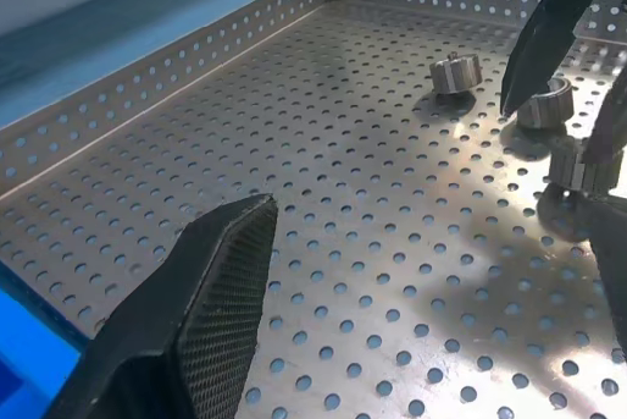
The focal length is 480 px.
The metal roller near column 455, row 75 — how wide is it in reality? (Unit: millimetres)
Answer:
35 millimetres
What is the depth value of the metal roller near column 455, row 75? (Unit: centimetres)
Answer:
33.8 centimetres
